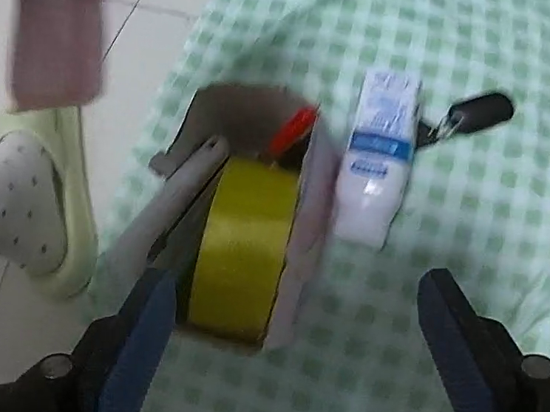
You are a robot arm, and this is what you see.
**Which way sideways should the blue label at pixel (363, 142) move so that it sits halfway across the photo horizontally?**
left

**Is the blue label found to the left or right of the green slipper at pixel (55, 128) in this wrist-cam image?**
right

**Compared with the yellow tape roll, is the blue label further right or left in the photo?**
right

